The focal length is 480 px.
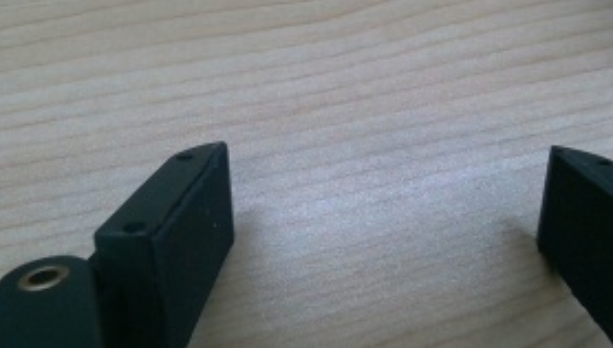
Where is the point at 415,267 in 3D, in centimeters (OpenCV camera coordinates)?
(2.4, 2.0, 10.4)

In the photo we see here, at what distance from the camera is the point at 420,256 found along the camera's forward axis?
10.5cm

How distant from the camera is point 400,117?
12.1cm

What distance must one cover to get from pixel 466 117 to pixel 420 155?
0.017 metres

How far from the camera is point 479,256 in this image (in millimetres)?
104

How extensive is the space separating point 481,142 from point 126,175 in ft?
0.286

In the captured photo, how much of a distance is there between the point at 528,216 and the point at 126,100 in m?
0.104

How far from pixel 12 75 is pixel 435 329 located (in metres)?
0.126

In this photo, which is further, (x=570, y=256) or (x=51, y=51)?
(x=51, y=51)

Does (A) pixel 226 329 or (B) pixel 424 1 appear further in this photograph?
(B) pixel 424 1

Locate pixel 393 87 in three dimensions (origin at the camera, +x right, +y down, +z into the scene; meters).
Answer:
(0.023, -0.023, 0.125)

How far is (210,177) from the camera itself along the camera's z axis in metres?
0.084

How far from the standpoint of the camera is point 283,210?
11.2 cm

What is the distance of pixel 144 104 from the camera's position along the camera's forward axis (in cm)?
12.7

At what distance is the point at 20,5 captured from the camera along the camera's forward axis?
0.145 m

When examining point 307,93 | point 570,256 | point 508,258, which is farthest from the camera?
point 307,93

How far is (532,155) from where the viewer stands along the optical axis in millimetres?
114

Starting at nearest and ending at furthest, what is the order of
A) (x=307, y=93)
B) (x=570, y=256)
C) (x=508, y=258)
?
(x=570, y=256), (x=508, y=258), (x=307, y=93)

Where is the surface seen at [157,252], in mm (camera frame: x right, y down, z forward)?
(-19, 10, 65)

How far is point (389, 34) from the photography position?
0.436ft

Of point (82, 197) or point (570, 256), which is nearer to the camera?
point (570, 256)

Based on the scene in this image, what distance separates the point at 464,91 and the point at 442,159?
0.86 inches
